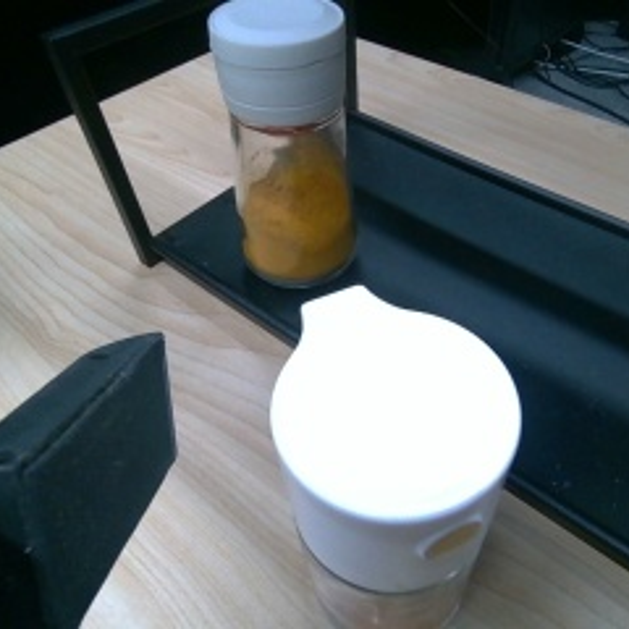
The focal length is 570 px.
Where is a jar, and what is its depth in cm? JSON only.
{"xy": [276, 38], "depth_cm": 22.1}
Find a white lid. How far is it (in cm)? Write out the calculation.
Location: (397, 407)
Edge pixels: (273, 404), (499, 487)
Span in the image = √((499 - 273)² + (487 - 404)²) = 241 px
Physical span ≈ 5.4 cm
Depth = focal length · physical span / span in the image = 570 · 5.4 / 241 = 12.8 cm
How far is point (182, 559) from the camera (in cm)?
23.8
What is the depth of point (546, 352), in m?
0.292
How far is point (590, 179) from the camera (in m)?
0.415
